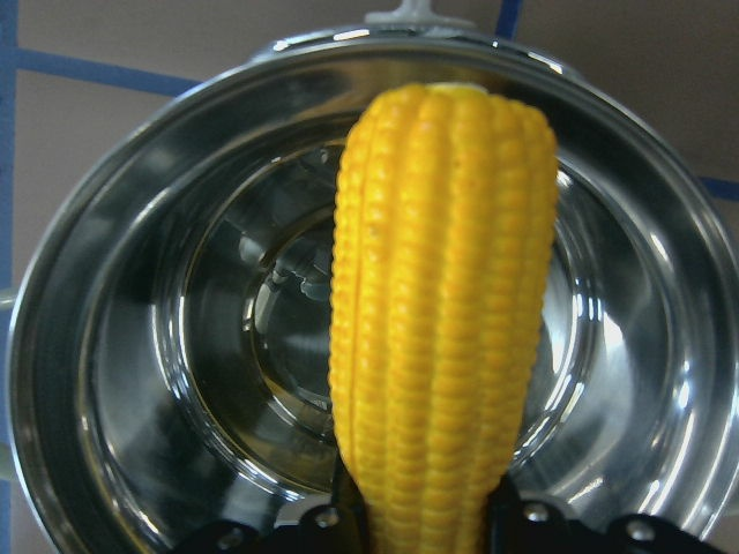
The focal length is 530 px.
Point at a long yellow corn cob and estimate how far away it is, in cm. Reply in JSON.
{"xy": [447, 195], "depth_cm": 10.2}
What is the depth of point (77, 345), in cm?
17.5
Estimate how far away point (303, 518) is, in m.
0.113
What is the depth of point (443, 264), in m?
0.105
